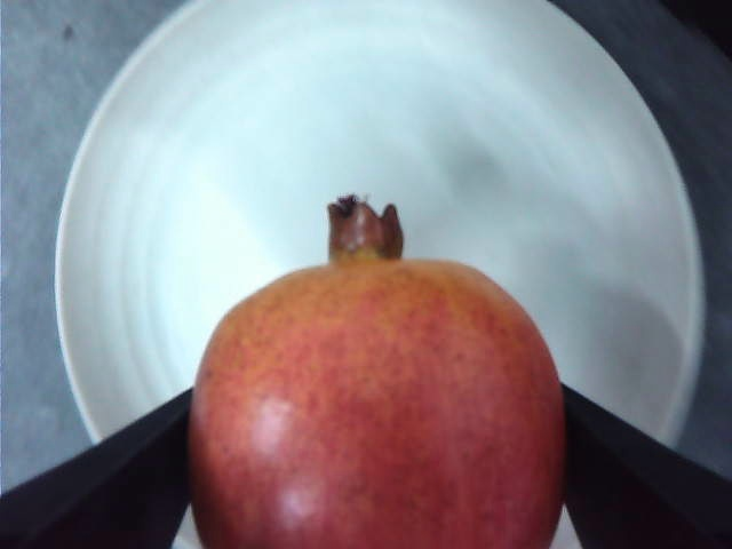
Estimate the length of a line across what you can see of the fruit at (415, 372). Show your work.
Actual size ≈ 6.8 cm
Edge pixels: (198, 372), (556, 372)
Apparent size = 556 - 198 = 358 px
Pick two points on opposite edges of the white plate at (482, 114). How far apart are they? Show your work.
Actual size ≈ 20.1 cm
Edge pixels: (62, 218), (692, 221)
Apparent size = sqrt((692 - 62)^2 + (221 - 218)^2) = 630 px
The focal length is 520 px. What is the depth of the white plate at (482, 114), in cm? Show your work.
Depth = focal length * actual size / apparent size = 520 * 20.1 / 630 = 16.6 cm
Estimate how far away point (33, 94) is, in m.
0.197
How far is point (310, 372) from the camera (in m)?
0.083
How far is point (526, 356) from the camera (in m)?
0.094
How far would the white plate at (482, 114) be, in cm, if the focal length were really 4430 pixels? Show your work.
Depth = focal length * actual size / apparent size = 4430 * 20.1 / 630 = 141.3 cm
